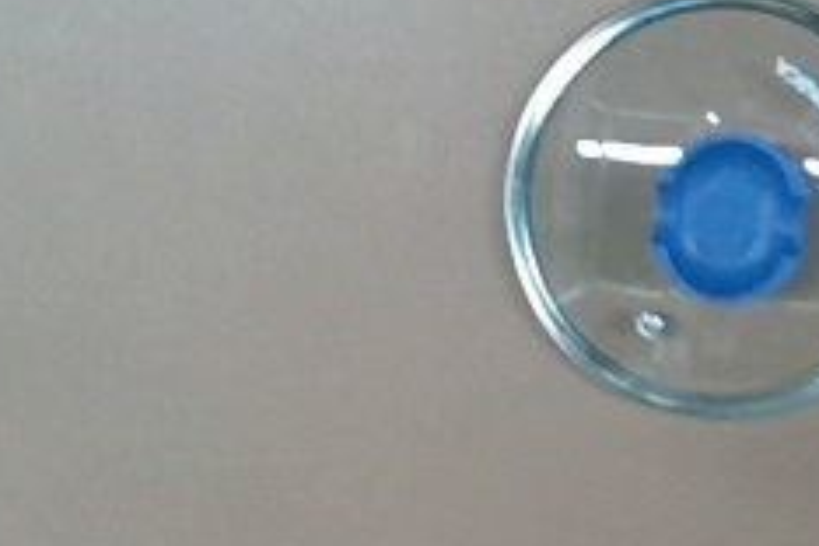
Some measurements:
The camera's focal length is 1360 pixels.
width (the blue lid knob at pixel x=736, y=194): 0.054 m.
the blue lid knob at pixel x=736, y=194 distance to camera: 0.494 m.
